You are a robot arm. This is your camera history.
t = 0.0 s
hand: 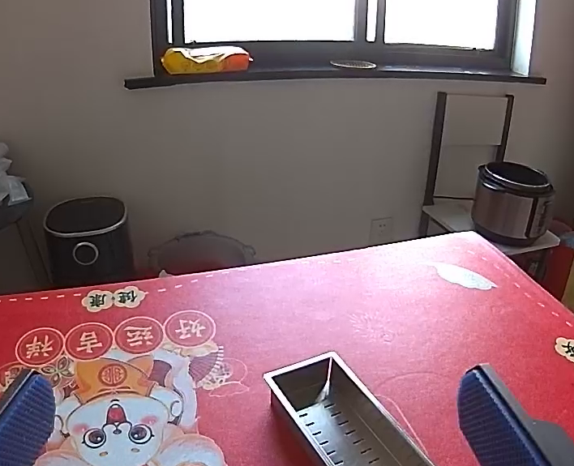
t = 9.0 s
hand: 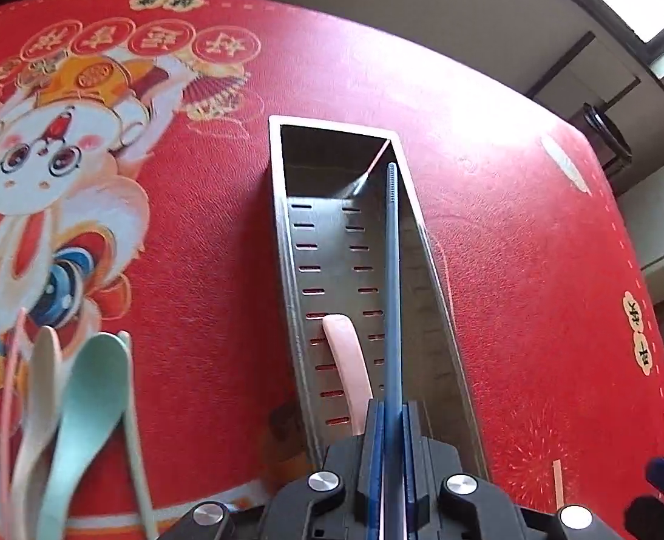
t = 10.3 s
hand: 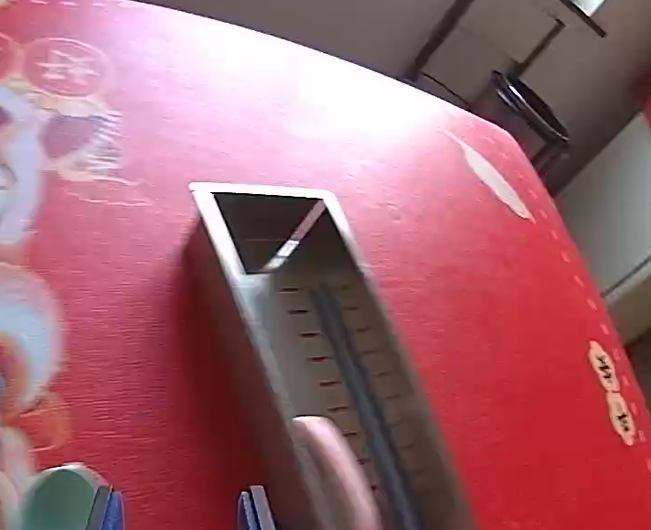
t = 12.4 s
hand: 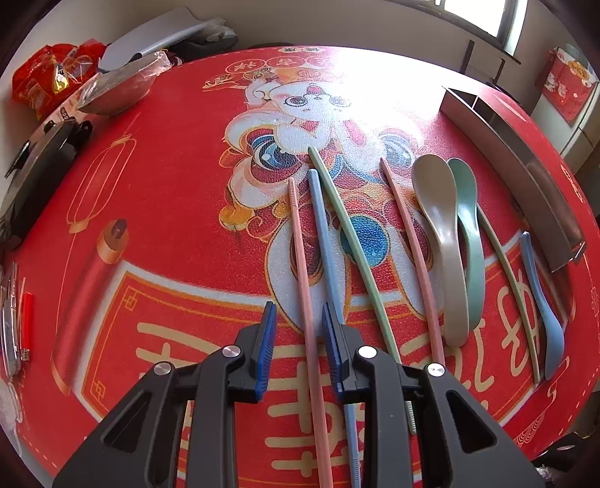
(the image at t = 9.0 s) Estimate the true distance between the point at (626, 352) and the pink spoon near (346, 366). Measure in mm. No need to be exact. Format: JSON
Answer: {"answer_mm": 349}
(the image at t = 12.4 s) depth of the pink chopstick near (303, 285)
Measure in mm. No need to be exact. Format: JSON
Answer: {"answer_mm": 137}
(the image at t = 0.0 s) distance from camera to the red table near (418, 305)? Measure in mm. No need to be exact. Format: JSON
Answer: {"answer_mm": 758}
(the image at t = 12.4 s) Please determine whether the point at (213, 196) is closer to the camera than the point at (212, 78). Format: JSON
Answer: {"answer": true}
